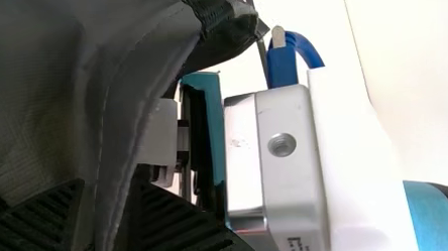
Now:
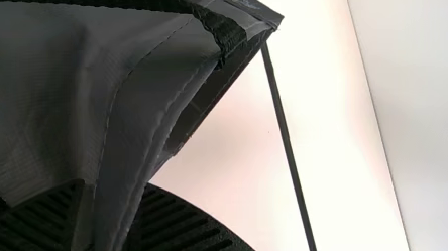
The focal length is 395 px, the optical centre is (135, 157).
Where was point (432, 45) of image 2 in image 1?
[430, 51]
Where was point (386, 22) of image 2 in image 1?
[385, 28]
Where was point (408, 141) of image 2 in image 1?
[406, 146]
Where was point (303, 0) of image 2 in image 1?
[302, 6]
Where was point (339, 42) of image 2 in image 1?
[338, 48]
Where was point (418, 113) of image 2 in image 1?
[416, 118]
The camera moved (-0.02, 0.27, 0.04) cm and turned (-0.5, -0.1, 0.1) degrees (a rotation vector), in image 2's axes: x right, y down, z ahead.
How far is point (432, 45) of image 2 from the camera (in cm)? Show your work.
Match in image 1: (430, 51)
Lens distortion: too large to triangulate
Estimated depth ~ 65.4 cm
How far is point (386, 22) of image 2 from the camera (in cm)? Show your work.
Match in image 1: (385, 28)
Lens distortion: small
Without the rotation = (385, 28) rotated by (0.5, 0.1, -0.1) degrees = (386, 24)
Parallax in y = 24 - 22 = 2 px, too small to triangulate
Estimated depth ~ 70.5 cm
